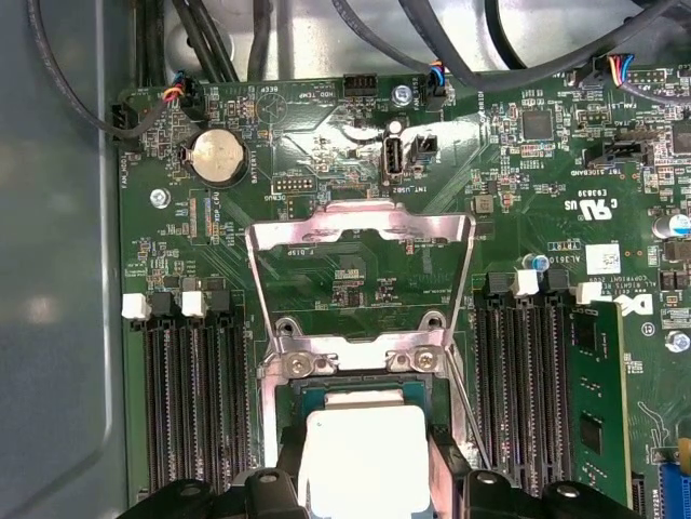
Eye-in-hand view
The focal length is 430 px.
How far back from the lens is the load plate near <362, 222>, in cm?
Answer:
Around 11 cm.
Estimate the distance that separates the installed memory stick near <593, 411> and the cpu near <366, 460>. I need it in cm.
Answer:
Approximately 8 cm.
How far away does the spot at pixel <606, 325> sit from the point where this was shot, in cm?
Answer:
Its depth is about 13 cm.
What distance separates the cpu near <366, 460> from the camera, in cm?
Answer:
The depth is 15 cm.
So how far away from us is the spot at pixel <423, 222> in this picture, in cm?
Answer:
Around 16 cm.
